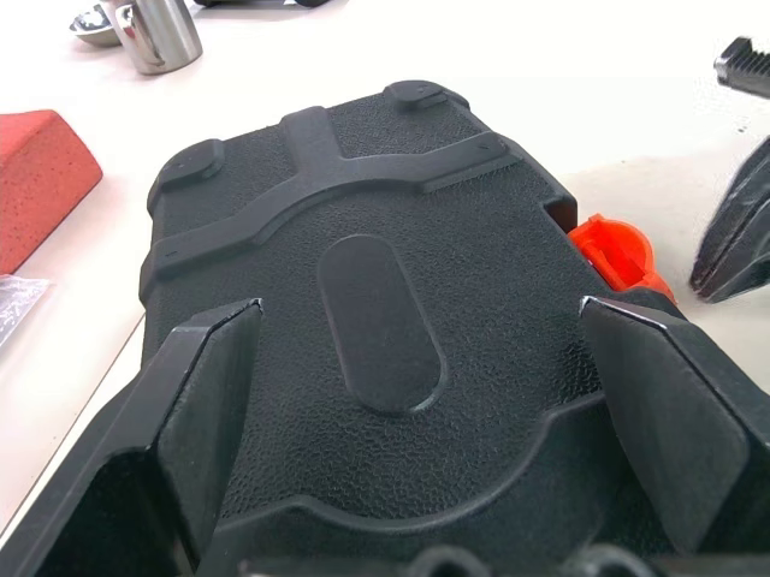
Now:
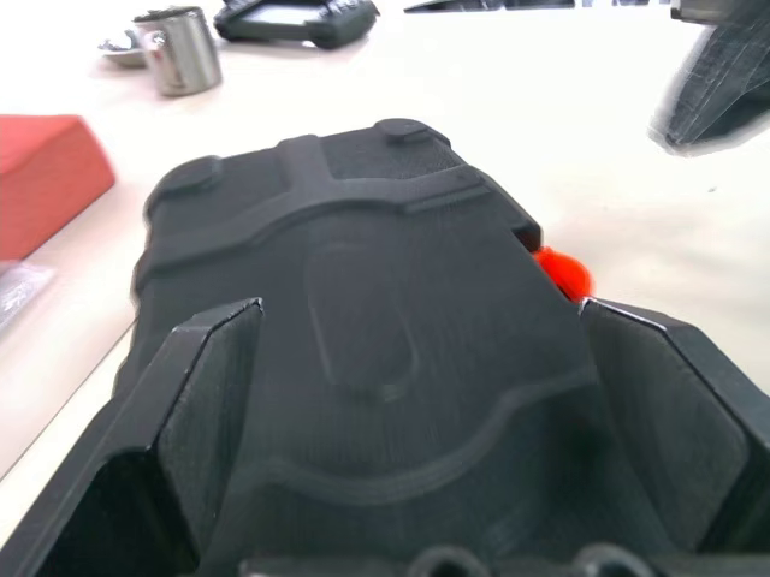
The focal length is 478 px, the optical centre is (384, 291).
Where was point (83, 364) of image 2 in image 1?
[88, 385]
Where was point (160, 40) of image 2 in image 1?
[131, 15]
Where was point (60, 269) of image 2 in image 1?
[54, 280]
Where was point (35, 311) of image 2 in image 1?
[33, 329]
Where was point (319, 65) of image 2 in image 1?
[304, 25]
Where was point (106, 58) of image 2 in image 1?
[79, 38]
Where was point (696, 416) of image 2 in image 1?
on the gripper
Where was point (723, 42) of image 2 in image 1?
out of view
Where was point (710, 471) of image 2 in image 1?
on the gripper
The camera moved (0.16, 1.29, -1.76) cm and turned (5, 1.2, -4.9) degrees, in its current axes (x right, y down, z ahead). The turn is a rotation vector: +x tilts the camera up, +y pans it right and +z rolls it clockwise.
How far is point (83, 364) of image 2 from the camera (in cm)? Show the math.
Match in image 1: (88, 385)
Lens distortion: small
Without the rotation = (88, 385) rotated by (-5, -1.2, 4.9) degrees = (59, 404)
Disparity in y = 404 - 364 = 40 px
Pixels from centre = 404 - 291 = 113 px
Depth = (focal length · move down - pixels from centre · move ahead) / disparity = (478 · 1.29 - 113 · (-1.76)) / 40 = (616.62 - (-198.88)) / 40 = 815.5 / 40 = 20.4 cm
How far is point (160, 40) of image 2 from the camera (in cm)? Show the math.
Match in image 1: (131, 15)
Lens distortion: small
Without the rotation = (131, 15) rotated by (-5, -1.2, 4.9) degrees = (152, 46)
Disparity in x = 152 - 160 = -8 px, too small to triangulate
Estimated depth ≈ 43.9 cm
